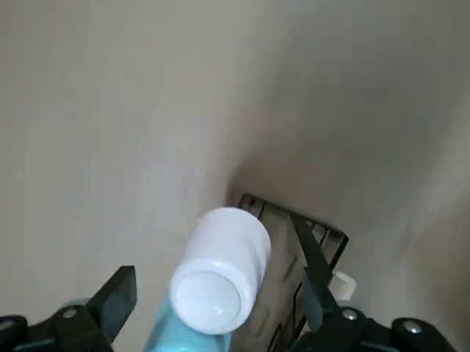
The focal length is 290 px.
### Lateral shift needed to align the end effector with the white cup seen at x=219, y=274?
left by 0.2 centimeters

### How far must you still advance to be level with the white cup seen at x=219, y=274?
1.3 centimeters

